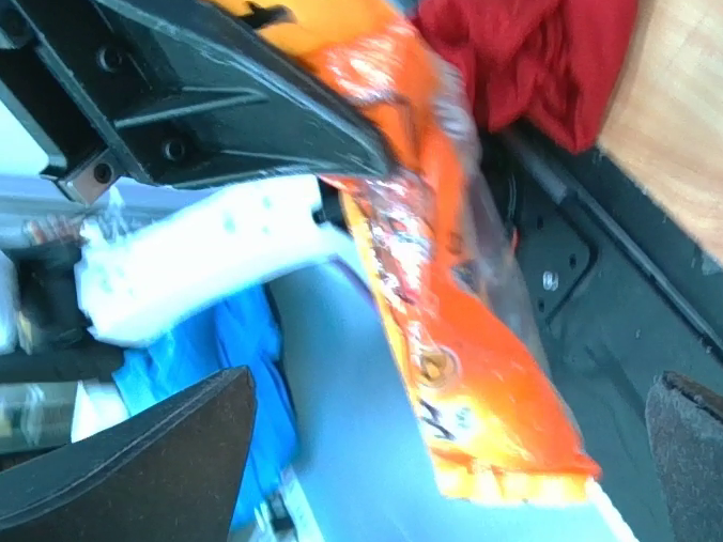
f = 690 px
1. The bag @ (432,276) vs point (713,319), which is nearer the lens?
bag @ (432,276)
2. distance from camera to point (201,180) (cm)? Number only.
20.8
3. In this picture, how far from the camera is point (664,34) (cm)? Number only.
39.6
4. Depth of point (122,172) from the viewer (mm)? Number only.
216
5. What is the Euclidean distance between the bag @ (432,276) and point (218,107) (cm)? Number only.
7.1
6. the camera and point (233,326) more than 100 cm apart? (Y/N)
N.
